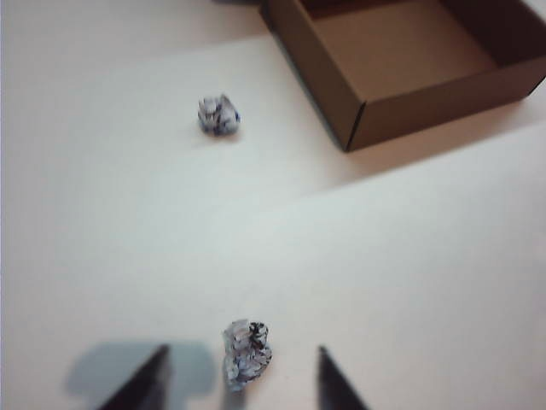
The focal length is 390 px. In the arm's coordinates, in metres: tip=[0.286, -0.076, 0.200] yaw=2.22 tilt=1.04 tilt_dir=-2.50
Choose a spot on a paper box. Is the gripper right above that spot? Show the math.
Paper box: at (391, 68)
Spot straight below the gripper: (256, 408)
Offset right in the image ~ 0.119 m
Offset up in the image ~ 0.303 m
Image right, in the arm's axes = (cos(yaw), sin(yaw)) = (cos(2.22), sin(2.22)) = (-0.605, 0.797)
Image up, in the arm's axes = (-sin(yaw), cos(yaw)) = (-0.797, -0.605)
Move = offset right * image right + offset up * image up = 0.119 * (-0.605, 0.797) + 0.303 * (-0.797, -0.605) = (-0.313, -0.088) m
New position = tip + move = (0.286, -0.076) + (-0.313, -0.088) = (-0.027, -0.164) m
Length of the move = sqrt((-0.313)**2 + (-0.088)**2) = 0.325 m
Lined up (within 0.02 m)? 0.325 >= 0.02, so no
